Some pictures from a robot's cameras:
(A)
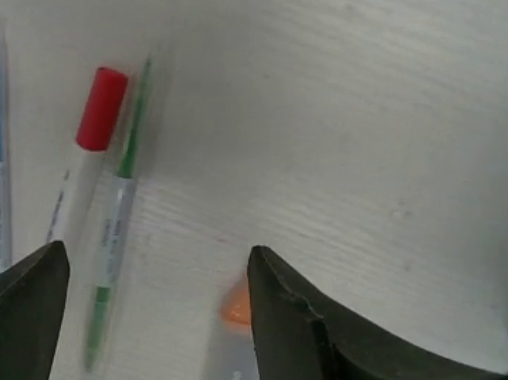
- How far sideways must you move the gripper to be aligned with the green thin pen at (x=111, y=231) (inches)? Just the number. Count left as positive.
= +0.9
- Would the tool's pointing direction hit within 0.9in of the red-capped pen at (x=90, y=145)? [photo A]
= no
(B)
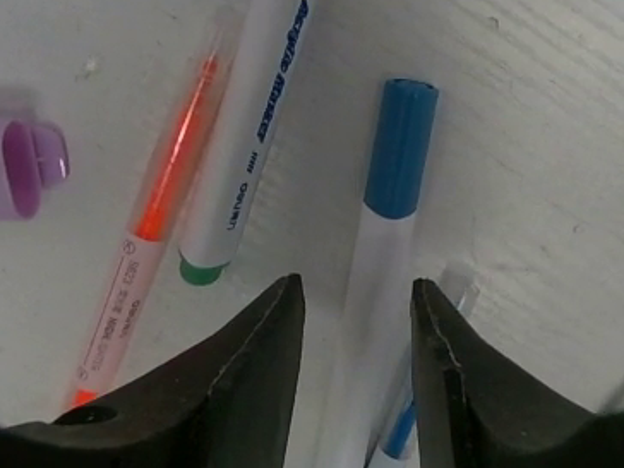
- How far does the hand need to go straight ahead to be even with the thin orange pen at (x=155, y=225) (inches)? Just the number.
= 0.7
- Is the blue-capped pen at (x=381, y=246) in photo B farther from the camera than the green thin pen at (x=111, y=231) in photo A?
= no
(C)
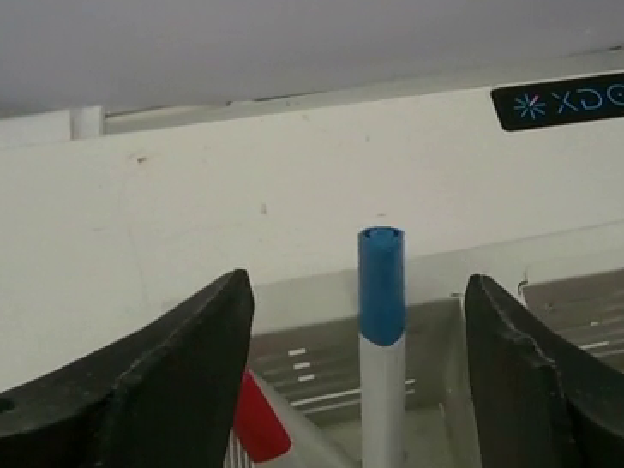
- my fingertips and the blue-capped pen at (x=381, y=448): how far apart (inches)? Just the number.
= 2.4
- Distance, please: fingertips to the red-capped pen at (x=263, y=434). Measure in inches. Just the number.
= 2.5
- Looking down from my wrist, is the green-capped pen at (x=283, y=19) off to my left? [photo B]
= yes
